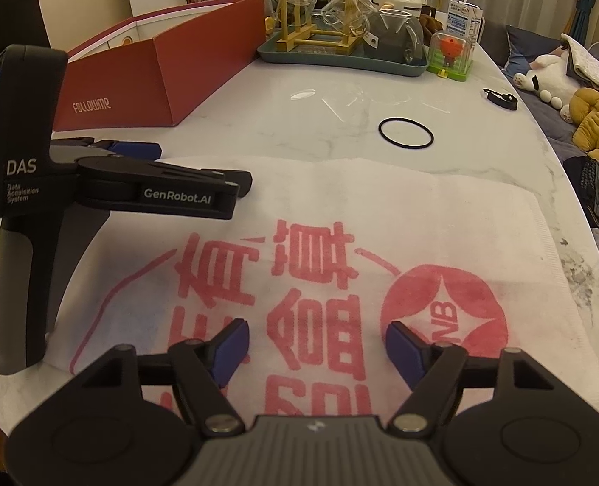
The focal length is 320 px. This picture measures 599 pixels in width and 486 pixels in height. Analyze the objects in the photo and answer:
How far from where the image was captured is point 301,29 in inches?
18.14

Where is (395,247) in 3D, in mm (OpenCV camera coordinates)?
(60, 2, 193)

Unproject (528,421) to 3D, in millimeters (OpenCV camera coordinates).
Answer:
(47, 37, 45)

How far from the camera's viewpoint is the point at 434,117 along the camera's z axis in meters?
0.301

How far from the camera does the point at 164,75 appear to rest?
0.855 ft

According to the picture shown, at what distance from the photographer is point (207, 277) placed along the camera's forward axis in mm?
184

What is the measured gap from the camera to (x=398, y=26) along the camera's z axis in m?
0.366

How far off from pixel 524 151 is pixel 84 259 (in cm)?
42.4

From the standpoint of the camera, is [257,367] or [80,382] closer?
[80,382]

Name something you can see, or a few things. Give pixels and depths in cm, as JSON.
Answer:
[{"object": "bench", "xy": [271, 109], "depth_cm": 31.3}]

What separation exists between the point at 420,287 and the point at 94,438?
0.562ft

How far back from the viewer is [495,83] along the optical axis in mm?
392

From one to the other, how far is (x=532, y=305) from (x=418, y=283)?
8.3 centimetres

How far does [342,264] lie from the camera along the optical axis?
0.186m

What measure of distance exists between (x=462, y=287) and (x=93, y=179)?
204 mm

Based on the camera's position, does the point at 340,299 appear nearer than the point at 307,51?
Yes

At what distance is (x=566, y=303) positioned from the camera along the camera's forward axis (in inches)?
6.26

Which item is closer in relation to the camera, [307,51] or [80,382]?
[80,382]
